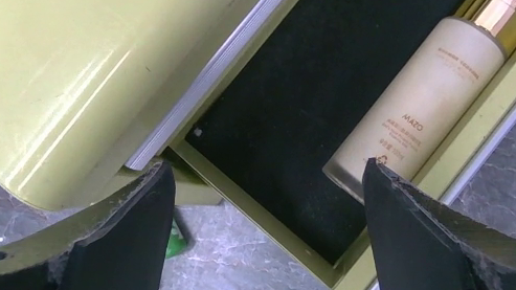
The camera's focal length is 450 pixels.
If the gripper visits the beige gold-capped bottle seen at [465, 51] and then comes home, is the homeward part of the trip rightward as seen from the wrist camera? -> no
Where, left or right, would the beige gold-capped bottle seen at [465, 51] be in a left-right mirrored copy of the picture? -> left
